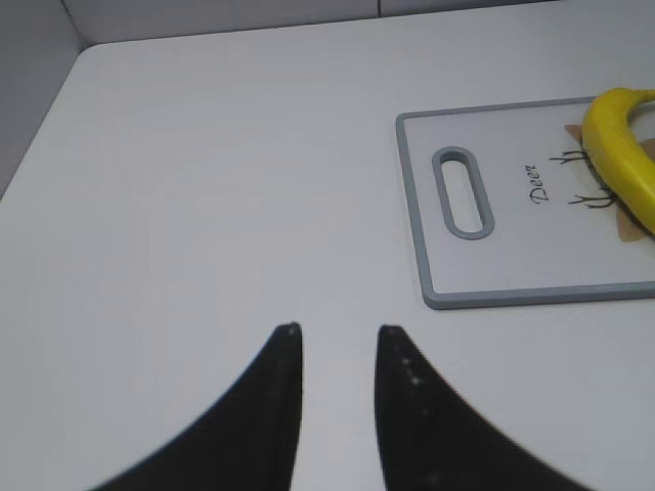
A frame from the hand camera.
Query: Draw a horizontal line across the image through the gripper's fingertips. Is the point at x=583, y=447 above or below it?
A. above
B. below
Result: B
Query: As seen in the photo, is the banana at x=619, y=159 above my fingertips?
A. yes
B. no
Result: A
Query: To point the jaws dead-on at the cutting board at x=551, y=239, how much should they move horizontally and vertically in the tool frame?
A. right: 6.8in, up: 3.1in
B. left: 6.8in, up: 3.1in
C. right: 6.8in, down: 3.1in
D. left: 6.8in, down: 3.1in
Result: C
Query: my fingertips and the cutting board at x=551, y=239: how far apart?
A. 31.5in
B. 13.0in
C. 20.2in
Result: B
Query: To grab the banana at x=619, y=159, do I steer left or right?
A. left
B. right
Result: B
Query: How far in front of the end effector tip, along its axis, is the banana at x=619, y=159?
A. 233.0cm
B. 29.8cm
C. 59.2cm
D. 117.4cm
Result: B
